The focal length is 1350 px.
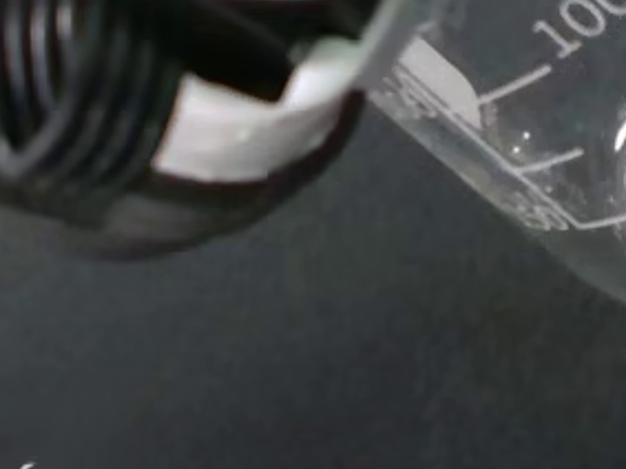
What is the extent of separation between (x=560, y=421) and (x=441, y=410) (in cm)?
2.3

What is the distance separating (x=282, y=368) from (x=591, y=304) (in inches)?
2.51

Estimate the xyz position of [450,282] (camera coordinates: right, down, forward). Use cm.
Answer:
(2.4, 0.8, 23.4)

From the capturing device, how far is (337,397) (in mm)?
236

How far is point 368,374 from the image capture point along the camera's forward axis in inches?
9.21

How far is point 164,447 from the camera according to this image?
0.849 feet

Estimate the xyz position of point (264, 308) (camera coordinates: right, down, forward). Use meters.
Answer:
(-0.010, 0.015, 0.264)

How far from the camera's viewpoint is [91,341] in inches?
11.70

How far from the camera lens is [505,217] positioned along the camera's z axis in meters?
0.235

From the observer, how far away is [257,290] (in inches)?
10.57

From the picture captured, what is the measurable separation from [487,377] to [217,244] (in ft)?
0.288

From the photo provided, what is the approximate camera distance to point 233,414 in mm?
251

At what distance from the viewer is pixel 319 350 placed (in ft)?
0.807

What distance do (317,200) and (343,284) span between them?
2.7 centimetres

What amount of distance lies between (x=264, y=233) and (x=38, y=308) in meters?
0.072

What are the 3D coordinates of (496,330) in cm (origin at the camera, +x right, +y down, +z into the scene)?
(3.0, 1.6, 22.1)

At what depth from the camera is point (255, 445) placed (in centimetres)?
24.2
